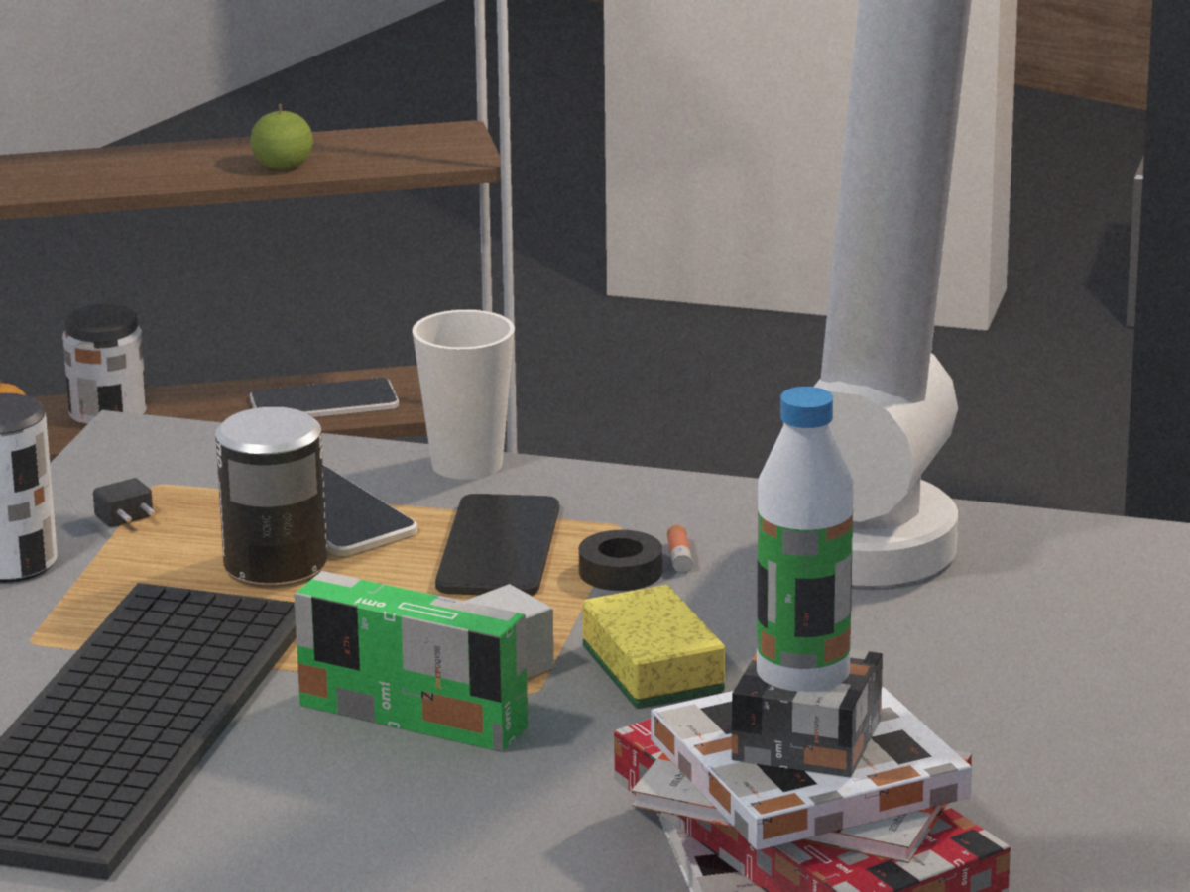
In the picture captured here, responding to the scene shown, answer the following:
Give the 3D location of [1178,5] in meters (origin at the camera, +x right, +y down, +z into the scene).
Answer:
(0.556, -0.420, 3.420)

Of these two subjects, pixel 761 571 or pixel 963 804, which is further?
pixel 963 804

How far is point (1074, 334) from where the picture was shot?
501.0cm

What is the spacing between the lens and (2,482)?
2.515m

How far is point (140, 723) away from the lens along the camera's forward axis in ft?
7.648

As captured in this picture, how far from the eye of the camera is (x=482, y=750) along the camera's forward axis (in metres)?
2.323

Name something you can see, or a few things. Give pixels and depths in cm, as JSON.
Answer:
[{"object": "plug", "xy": [123, 501], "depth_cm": 262.7}, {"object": "keyboard", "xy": [130, 723], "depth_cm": 232.8}]

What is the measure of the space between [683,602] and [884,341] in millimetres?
229

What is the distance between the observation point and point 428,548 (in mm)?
2594

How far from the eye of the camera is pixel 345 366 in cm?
493.7

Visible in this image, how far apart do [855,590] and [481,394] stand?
0.333 m

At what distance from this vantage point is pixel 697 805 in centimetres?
212.6

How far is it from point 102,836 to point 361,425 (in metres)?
1.821

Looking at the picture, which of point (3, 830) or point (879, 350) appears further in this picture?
point (879, 350)

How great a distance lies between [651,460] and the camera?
4.643 meters

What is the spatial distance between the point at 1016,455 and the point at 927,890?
2.609 m

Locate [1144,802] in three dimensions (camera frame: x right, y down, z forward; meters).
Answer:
(0.345, 0.224, 2.253)

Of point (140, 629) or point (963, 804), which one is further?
point (140, 629)
